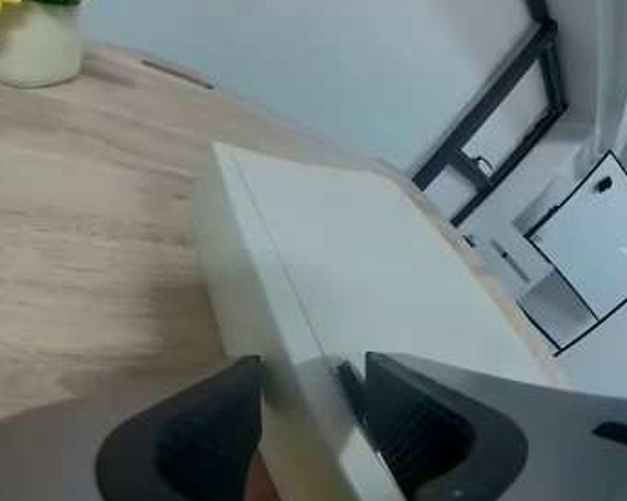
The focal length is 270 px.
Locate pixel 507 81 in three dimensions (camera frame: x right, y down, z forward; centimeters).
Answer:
(97.0, -82.6, 103.0)

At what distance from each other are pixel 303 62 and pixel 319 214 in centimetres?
82.3

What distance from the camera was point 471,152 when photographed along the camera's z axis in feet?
4.775

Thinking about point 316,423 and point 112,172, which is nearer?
point 316,423

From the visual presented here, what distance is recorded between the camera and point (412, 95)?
100.2cm

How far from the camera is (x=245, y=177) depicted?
5.54 inches

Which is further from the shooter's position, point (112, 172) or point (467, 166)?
point (467, 166)

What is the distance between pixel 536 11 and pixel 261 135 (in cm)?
153.3

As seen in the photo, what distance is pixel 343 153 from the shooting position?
1.820 ft

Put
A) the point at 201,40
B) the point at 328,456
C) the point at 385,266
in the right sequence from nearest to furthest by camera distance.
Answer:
the point at 328,456 < the point at 385,266 < the point at 201,40

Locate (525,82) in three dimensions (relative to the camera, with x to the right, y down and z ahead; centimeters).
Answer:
(120.5, -92.4, 113.2)

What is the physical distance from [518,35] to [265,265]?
1.648 m

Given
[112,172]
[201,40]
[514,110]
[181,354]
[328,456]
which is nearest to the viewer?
[328,456]

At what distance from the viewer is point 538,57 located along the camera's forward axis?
39.01 inches

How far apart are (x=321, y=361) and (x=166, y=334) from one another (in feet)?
0.266

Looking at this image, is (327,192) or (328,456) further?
(327,192)

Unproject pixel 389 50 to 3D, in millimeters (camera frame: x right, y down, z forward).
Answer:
(268, -708, 800)

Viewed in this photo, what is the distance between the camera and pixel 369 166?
1.973 feet

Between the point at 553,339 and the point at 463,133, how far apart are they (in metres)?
2.222

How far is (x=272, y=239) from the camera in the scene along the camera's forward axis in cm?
12.6

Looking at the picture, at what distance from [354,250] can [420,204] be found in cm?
53.4

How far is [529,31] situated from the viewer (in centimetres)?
87.9

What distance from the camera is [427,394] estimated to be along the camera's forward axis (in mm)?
68
